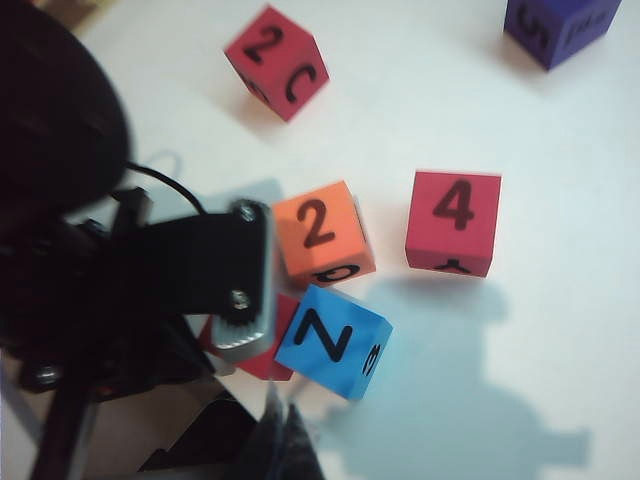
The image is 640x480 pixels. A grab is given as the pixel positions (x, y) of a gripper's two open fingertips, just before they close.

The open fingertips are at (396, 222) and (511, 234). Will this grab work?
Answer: Yes

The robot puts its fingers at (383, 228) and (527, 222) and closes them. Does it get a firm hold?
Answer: Yes

